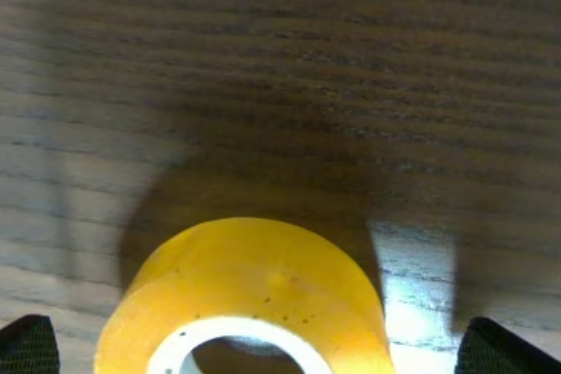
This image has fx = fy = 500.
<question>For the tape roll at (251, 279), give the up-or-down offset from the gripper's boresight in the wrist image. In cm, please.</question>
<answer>Up 2 cm.</answer>
